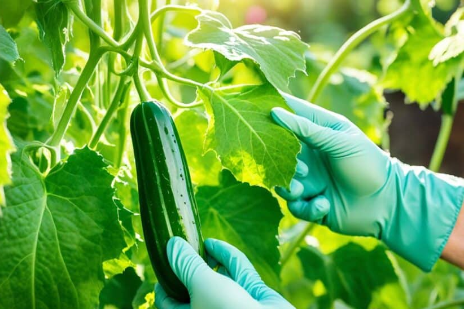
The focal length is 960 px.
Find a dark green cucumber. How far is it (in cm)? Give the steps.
Pixel: (163, 191)
Endpoints: (151, 102), (179, 300)
Size in pixels = √((179 − 151)² + (300 − 102)²) = 200 px
Physical size ≈ 19.3 cm
Distance = focal length × physical size / size in pixels = 960 × 19.3 / 200 = 92.6 cm
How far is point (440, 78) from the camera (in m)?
1.312
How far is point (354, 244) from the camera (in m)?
1.337
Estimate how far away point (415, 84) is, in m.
1.323
